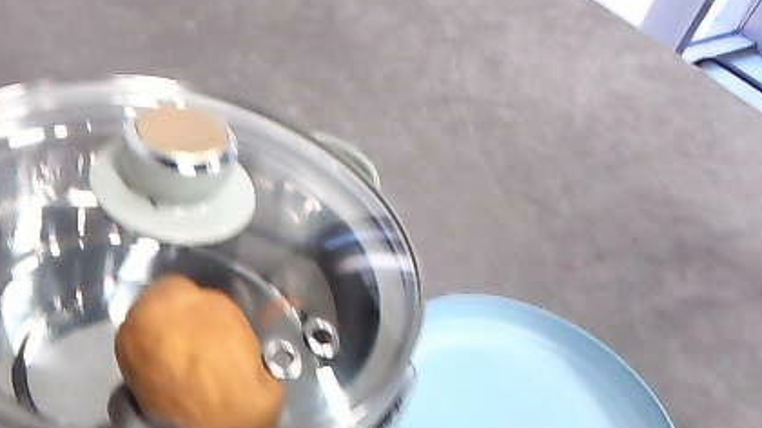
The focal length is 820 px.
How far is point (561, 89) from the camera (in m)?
0.863
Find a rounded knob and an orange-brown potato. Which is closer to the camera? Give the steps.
Rounded knob: pixel (180, 164), depth ≈ 32.1 cm
Orange-brown potato: pixel (187, 347), depth ≈ 38.4 cm
Depths: 32.1 < 38.4
Closer to the camera: rounded knob
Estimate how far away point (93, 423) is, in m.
0.425
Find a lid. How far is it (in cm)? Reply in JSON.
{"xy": [31, 218], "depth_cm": 42.8}
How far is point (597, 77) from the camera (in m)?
0.902
